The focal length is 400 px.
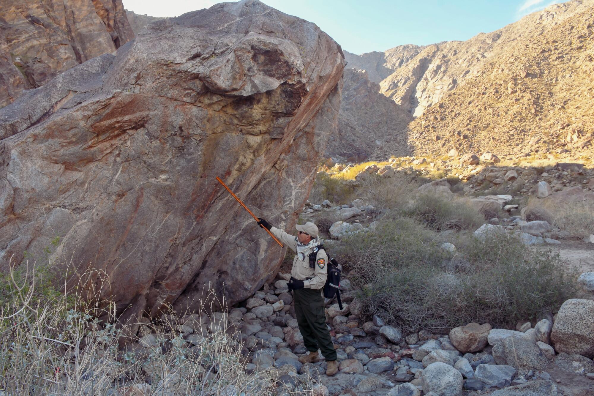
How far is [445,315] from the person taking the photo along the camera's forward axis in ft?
15.6

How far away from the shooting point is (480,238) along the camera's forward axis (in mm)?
6598

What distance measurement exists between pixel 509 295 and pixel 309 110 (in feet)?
10.8

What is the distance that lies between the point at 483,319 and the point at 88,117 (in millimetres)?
4691

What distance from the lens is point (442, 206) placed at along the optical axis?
30.0ft

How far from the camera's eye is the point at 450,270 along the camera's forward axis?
5.84 m

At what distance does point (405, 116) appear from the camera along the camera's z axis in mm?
32656

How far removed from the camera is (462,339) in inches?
168

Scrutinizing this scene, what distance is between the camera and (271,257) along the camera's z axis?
562 centimetres

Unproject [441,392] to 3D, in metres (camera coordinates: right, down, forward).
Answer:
(1.21, 1.63, 3.35)

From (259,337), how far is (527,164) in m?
13.5

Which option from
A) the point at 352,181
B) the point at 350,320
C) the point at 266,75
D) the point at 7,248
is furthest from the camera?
the point at 352,181

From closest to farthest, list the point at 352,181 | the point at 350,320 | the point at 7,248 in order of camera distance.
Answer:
the point at 7,248 < the point at 350,320 < the point at 352,181

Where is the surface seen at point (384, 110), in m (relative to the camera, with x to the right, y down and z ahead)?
(7.23, -7.22, 33.00)

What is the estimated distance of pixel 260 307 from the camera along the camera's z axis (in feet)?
18.1

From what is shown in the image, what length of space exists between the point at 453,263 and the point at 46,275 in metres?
5.18

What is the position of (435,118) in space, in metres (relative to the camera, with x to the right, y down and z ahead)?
(9.27, -5.30, 26.67)

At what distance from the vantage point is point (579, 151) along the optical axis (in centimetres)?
1568

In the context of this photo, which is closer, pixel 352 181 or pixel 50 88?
pixel 50 88

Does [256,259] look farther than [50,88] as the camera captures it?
Yes

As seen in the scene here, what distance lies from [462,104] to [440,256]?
72.5 ft

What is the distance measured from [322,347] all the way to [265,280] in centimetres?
195

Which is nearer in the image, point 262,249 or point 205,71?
point 205,71
